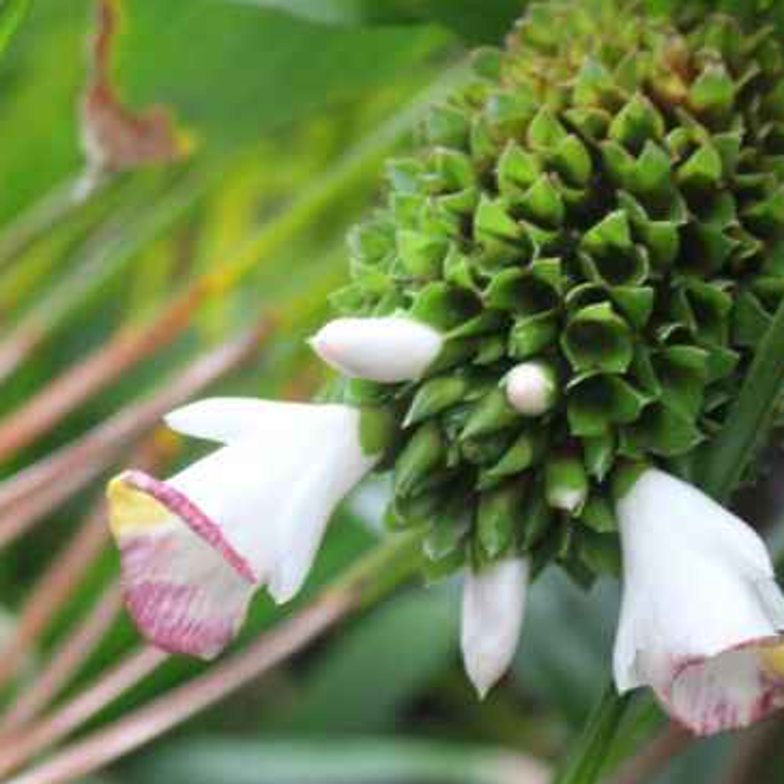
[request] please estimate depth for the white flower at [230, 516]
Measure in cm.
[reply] 30.8 centimeters, roughly.
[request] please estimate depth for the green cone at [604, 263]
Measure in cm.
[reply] 33.0 centimeters, roughly.
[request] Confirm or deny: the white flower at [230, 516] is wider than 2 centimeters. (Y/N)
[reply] Y
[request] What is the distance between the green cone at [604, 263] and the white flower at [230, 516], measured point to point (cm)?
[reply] ~7.8 centimeters
